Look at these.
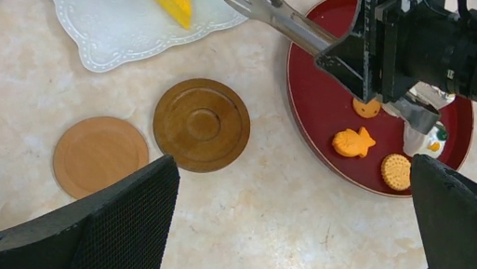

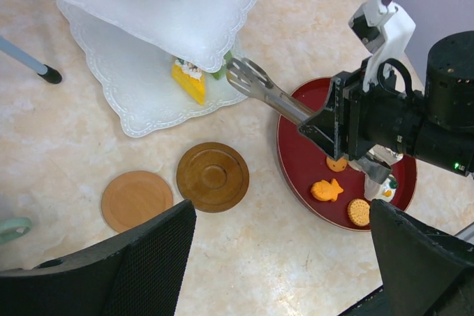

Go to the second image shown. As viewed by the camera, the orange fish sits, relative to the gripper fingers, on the right.
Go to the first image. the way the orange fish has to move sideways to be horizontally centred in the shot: left.
